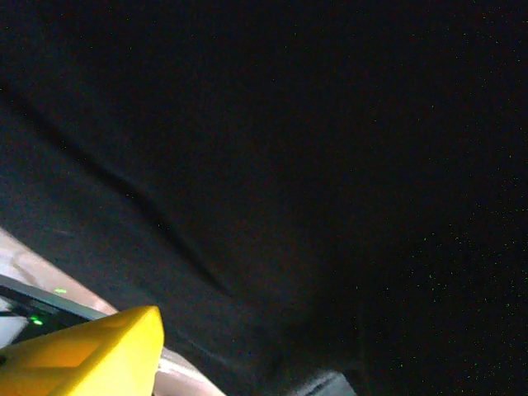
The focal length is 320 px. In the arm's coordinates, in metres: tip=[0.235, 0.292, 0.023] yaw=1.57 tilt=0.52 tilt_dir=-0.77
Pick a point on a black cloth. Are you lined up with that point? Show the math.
Black cloth: pixel (266, 171)
Where the gripper would land: (284, 284)
Error right in the picture: about -0.006 m
Error up in the picture: about 0.045 m
Picture right, in the arm's axes = (cos(yaw), sin(yaw)) = (cos(1.57), sin(1.57)) = (0.001, 1.000)
Picture up, in the arm's axes = (-sin(yaw), cos(yaw)) = (-1.000, 0.001)
Move = error right * picture right + error up * picture up = -0.006 * (0.001, 1.000) + 0.045 * (-1.000, 0.001) = (-0.045, -0.006) m
Goal = tip + move = (0.235, 0.292) + (-0.045, -0.006) = (0.190, 0.286) m
Length of the move = sqrt((-0.045)^2 + (-0.006)^2) = 0.045 m
Lined up (within 0.02 m)? 0.045 >= 0.02, so no
